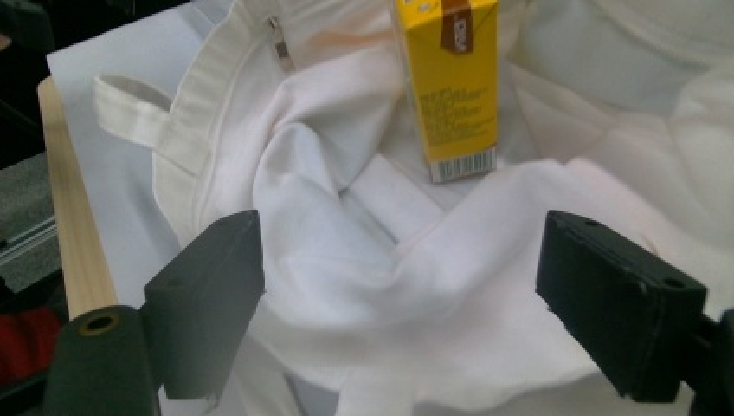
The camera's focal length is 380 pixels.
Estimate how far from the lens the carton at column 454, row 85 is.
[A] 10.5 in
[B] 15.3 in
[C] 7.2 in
C

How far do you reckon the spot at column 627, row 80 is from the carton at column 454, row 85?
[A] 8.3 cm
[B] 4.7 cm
A

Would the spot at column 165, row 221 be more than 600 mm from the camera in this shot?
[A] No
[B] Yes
A

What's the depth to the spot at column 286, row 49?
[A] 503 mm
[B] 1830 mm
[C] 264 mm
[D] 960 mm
C

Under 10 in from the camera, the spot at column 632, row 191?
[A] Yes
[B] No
A

